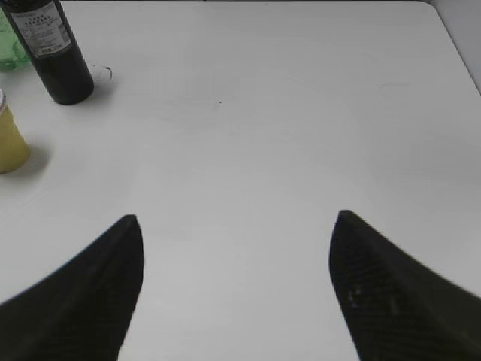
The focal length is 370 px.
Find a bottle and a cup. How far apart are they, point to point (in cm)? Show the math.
Bottle: at (52, 49), depth ≈ 43.3 cm
Cup: at (9, 138), depth ≈ 40.2 cm
Gap across the image ≈ 11.1 cm
Depth gap = 43.3 - 40.2 = 3.1 cm
Total distance = sqrt(gap across the image^2 + depth gap^2) = sqrt(11.1^2 + 3.1^2) = 11.5 cm
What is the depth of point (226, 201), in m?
0.390
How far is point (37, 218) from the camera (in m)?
0.385
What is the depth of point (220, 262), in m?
0.350
